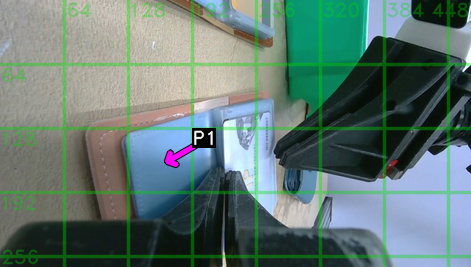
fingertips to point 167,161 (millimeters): 49
